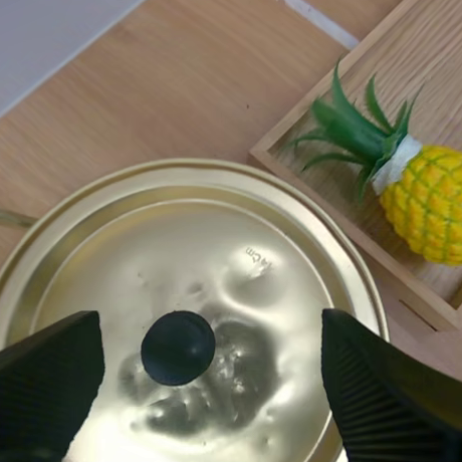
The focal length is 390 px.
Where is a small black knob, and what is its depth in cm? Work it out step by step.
Position in the image: (178, 345)
Edges: (150, 376), (205, 320)
Span in pixels = sqrt((205 - 150)**2 + (376 - 320)**2) = 78 px
Actual span ~ 2.7 cm
Depth = focal length * actual span / span in pixels = 390 * 2.7 / 78 = 13.5 cm
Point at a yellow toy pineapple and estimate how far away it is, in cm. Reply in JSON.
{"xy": [443, 200], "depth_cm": 19.8}
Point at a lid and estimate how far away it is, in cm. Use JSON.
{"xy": [216, 240], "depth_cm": 17.9}
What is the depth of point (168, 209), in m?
0.182
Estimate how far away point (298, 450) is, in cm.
15.6
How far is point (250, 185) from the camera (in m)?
0.183
